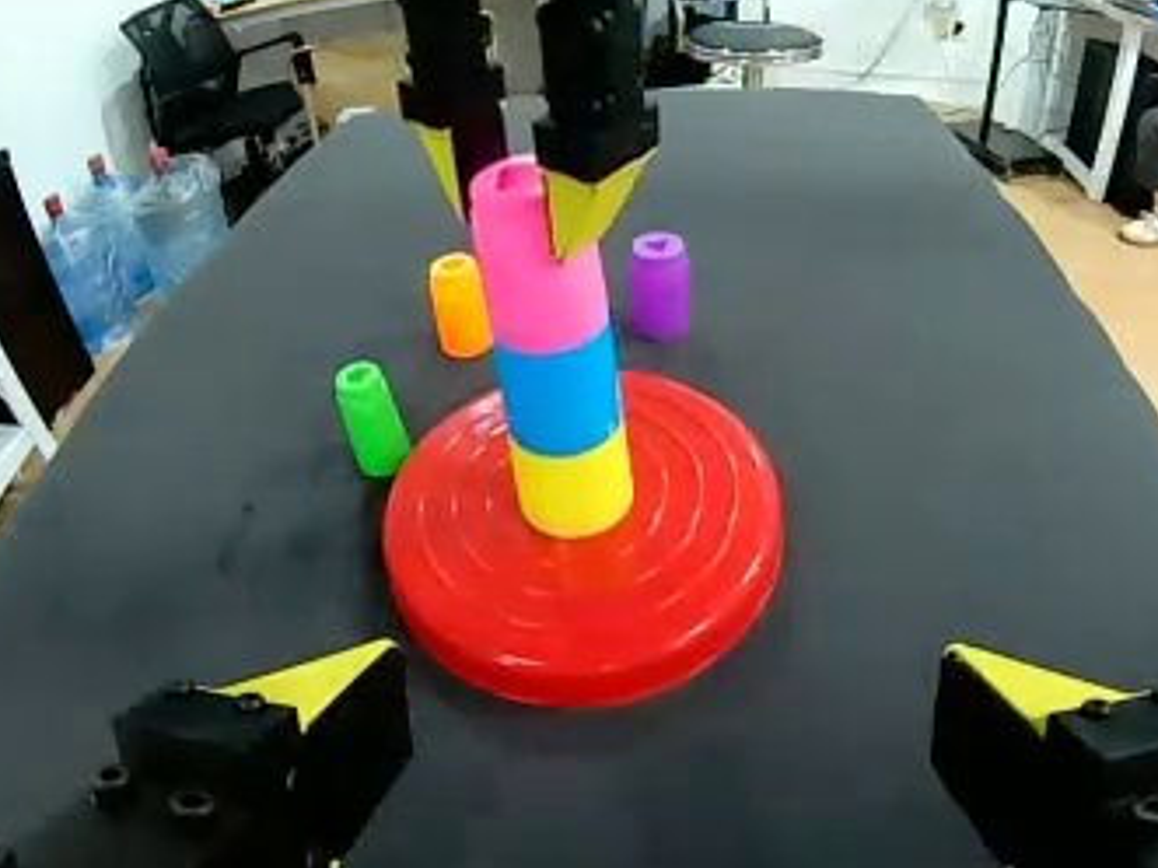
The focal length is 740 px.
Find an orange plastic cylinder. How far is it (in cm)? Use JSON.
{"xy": [460, 292], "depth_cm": 39.6}
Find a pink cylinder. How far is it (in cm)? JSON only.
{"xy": [551, 302], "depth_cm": 22.5}
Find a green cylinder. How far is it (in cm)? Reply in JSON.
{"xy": [365, 397], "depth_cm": 31.6}
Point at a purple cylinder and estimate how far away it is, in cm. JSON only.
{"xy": [659, 299], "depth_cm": 41.1}
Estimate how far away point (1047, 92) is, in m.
2.055
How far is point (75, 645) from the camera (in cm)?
24.9
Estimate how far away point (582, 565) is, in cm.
27.4
